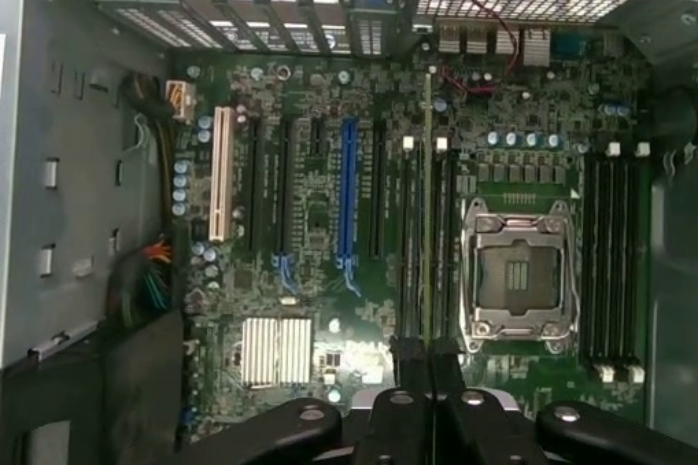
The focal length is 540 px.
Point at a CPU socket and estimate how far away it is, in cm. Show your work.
Location: (517, 291)
Endpoints: (519, 214), (519, 339)
Span in the image = 339 - 214 = 125 px
Actual span ~ 8.3 cm
Depth = focal length * actual span / span in the image = 540 * 8.3 / 125 = 35.9 cm
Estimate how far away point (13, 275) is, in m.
0.214
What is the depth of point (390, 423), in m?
0.091
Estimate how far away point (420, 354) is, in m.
0.126
